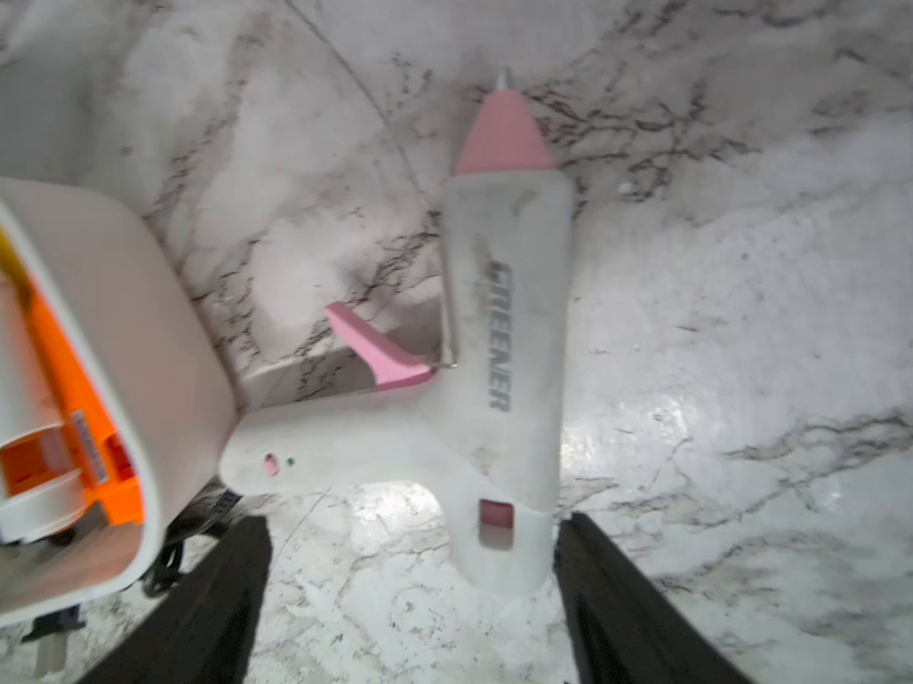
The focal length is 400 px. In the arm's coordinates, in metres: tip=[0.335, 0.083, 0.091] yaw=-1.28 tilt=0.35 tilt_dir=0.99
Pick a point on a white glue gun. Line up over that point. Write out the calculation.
White glue gun: pixel (458, 430)
Spot straight below the gripper: (446, 447)
Error right in the image ~ 0.004 m
Error up in the image ~ 0.006 m
Image right, in the arm's axes = (cos(yaw), sin(yaw)) = (cos(-1.28), sin(-1.28)) = (0.287, -0.958)
Image up, in the arm's axes = (-sin(yaw), cos(yaw)) = (0.958, 0.287)
Move = error right * image right + error up * image up = 0.004 * (0.287, -0.958) + 0.006 * (0.958, 0.287) = (0.007, -0.002) m
New position = tip + move = (0.335, 0.083) + (0.007, -0.002) = (0.342, 0.081) m
Distance to move = sqrt(0.007**2 + (-0.002)**2) = 0.007 m
Lined up to begin with (within 0.02 m)? 0.007 < 0.02, so yes
